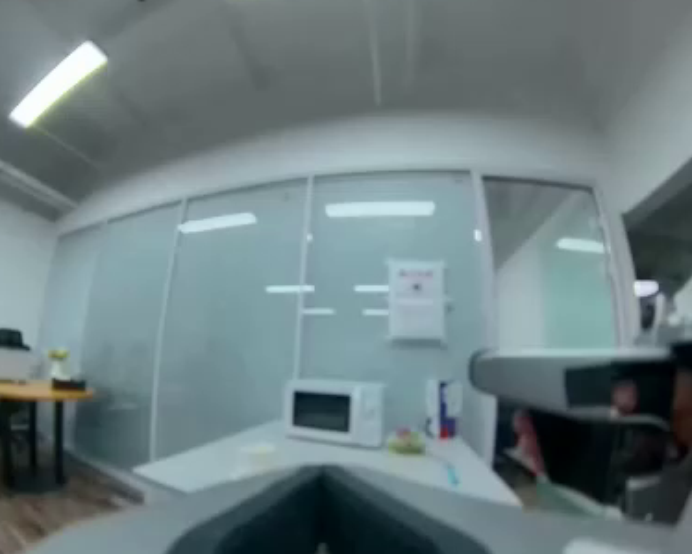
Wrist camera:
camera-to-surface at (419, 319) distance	1.50 m
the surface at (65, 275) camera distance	2.15 m
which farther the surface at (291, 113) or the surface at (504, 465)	the surface at (291, 113)
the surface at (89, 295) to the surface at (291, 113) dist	2.41 m
